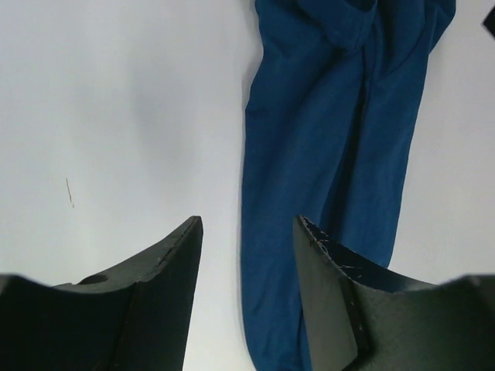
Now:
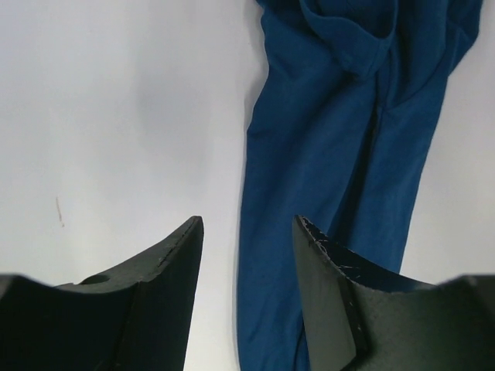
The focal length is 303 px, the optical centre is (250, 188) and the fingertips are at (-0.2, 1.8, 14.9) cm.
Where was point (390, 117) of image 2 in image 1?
[378, 90]
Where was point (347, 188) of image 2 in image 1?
[341, 160]
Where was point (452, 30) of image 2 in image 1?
[431, 7]
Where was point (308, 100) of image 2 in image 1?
[301, 78]
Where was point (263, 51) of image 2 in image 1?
[258, 33]
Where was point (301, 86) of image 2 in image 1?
[294, 63]
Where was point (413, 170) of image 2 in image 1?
[402, 139]
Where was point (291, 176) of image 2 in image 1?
[288, 150]
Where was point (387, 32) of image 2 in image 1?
[369, 5]
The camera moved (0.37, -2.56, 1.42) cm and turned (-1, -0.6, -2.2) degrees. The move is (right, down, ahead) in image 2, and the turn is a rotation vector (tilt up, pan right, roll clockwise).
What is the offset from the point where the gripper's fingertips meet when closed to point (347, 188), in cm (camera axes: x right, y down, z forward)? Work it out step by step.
Same point in image 1: (341, 160)
Lens distortion: small
Corrected for the turn = (341, 160) rotated by (1, 0.6, 2.2) degrees = (346, 158)
Shift in y = 158 - 188 = -30 px
Pixels from centre = 158 - 188 = -30 px
Depth = (focal length · move down - pixels from centre · move ahead) / shift = (303 · (-2.56) - (-30) · 1.42) / (-30) = (-775.68 - (-42.6)) / (-30) = -733.08 / (-30) = 24.4 cm
Right of the camera = (x - centre x) · depth / focal length = (347 - 250) · 24.4 / 303 = 7.8 cm
Down from the camera = (y - centre y) · depth / focal length = (188 - 188) · 24.4 / 303 = 0.0 cm
From the fingertips = (right, down, depth) - fingertips = (7.8, 0.0, 24.4) - (-0.2, 1.8, 14.9) = (8.0, -1.8, 9.5) cm
Would the fingertips close on that exact spot? no
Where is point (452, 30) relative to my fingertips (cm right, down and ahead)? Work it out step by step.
Same point in image 1: (431, 7)
Lens distortion: small
Corrected for the turn = (431, 7) rotated by (1, 0.6, 2.2) degrees = (444, 6)
Shift in y = 6 - 30 = -24 px
Pixels from centre = 6 - 188 = -182 px
Depth = (focal length · move down - pixels from centre · move ahead) / shift = (303 · (-2.56) - (-182) · 1.42) / (-24) = (-775.68 - (-258.44)) / (-24) = -517.24 / (-24) = 21.6 cm
Right of the camera ≈ 14.6 cm
Down from the camera ≈ -11.4 cm
From the fingertips = (right, down, depth) - fingertips = (14.6, -11.4, 21.6) - (-0.2, 1.8, 14.9) = (14.8, -13.2, 6.7) cm
Would the fingertips close on that exact spot? no
